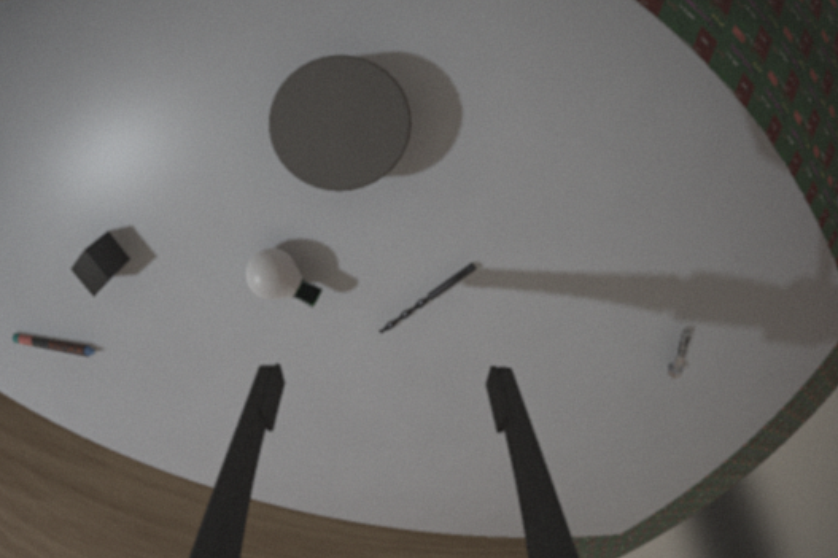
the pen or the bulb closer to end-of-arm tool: bulb
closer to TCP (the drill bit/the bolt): drill bit
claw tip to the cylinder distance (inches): 4
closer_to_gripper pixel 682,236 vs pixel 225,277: pixel 225,277
